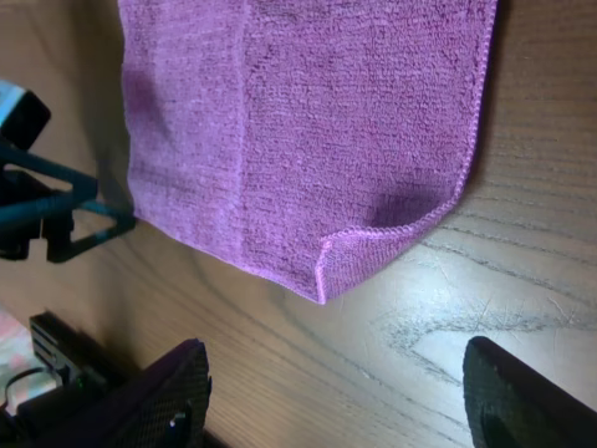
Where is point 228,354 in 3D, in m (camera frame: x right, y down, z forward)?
(-0.054, 0.102, 0.321)

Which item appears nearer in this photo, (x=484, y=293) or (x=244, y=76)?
(x=484, y=293)

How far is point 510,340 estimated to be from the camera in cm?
17.5

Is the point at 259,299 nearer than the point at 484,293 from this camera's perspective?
No

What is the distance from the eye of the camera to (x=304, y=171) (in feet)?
0.783

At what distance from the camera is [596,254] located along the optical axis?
148mm

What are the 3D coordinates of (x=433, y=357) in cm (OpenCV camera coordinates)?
(7.0, 6.9, 20.3)

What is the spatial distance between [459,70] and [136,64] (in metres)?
0.266

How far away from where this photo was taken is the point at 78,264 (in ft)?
1.588

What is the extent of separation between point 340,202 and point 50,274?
0.488 m

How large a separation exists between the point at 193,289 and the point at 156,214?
0.071 meters

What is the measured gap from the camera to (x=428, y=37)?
17.7 centimetres

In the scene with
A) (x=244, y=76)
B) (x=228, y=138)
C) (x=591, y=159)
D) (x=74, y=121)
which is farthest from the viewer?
(x=74, y=121)

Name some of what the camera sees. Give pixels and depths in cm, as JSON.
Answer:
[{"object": "cloth", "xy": [297, 125], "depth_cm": 23.5}]

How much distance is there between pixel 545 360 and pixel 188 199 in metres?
0.255

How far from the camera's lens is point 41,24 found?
0.436 meters

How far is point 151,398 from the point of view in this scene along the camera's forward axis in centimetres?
7.0

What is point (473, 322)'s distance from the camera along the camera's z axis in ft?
0.609
